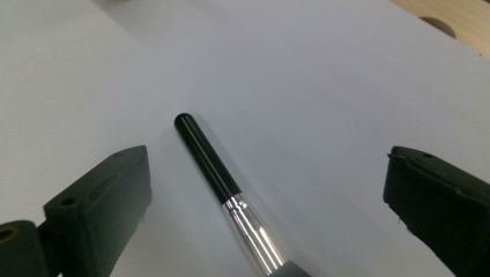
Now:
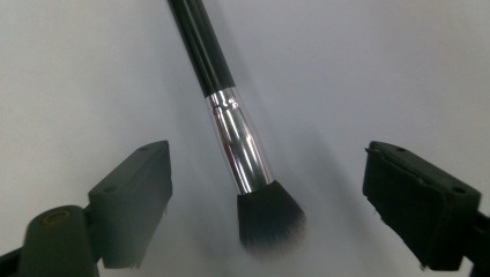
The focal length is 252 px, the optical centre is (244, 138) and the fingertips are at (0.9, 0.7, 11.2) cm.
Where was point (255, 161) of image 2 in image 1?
[271, 248]
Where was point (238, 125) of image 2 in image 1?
[250, 220]
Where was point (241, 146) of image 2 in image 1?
[256, 237]
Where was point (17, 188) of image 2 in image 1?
out of view
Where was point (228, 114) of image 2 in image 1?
[241, 213]
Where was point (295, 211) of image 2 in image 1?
out of view
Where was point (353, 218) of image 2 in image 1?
out of view
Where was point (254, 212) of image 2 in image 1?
out of view
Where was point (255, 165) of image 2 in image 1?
[272, 252]
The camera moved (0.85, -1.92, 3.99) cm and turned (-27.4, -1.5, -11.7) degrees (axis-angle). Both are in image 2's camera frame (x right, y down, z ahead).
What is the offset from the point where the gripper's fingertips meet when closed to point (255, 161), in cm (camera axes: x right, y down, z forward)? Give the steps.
In image 1: (271, 248)
Lens distortion: small
Without the rotation = (271, 248) rotated by (27.4, 1.5, 11.7) degrees = (266, 126)
Shift in y = 126 - 161 = -35 px
Pixels from centre = 126 - 138 = -12 px
Depth = (focal length × move down - pixels from centre × move ahead) / shift = (252 × (-1.92) - (-12) × 3.99) / (-35) = (-483.84 - (-47.88)) / (-35) = -435.96 / (-35) = 12.5 cm
Right of the camera = (x - centre x) × depth / focal length = (255 - 244) × 12.5 / 252 = 0.5 cm
Down from the camera = (y - centre y) × depth / focal length = (161 - 138) × 12.5 / 252 = 1.1 cm
Offset = (right, down, depth) - fingertips = (0.5, 1.1, 12.5) - (0.9, 0.7, 11.2) = (-0.4, 0.4, 1.3) cm
If I closed now, would that point be between the fingertips? maybe
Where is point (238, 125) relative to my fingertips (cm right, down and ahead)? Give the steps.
In image 1: (250, 220)
Lens distortion: small
Without the rotation = (250, 220) rotated by (27.4, 1.5, 11.7) degrees = (252, 97)
Shift in y = 97 - 125 = -28 px
Pixels from centre = 97 - 138 = -41 px
Depth = (focal length × move down - pixels from centre × move ahead) / shift = (252 × (-1.92) - (-41) × 3.99) / (-28) = (-483.84 - (-163.59)) / (-28) = -320.25 / (-28) = 11.4 cm
Right of the camera = (x - centre x) × depth / focal length = (238 - 244) × 11.4 / 252 = -0.3 cm
Down from the camera = (y - centre y) × depth / focal length = (125 - 138) × 11.4 / 252 = -0.6 cm
Offset = (right, down, depth) - fingertips = (-0.3, -0.6, 11.4) - (0.9, 0.7, 11.2) = (-1.2, -1.3, 0.2) cm
If I closed now, would that point be between the fingertips? maybe
